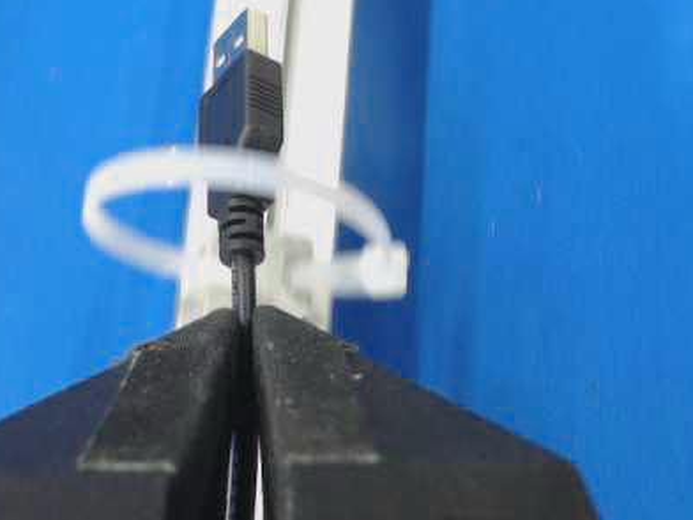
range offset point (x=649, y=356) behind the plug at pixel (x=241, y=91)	10.2 centimeters
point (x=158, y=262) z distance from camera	20.4 centimeters
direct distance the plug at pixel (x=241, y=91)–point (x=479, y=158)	12.5 centimeters
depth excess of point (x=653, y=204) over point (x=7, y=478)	18.4 centimeters
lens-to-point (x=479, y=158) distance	27.1 centimeters
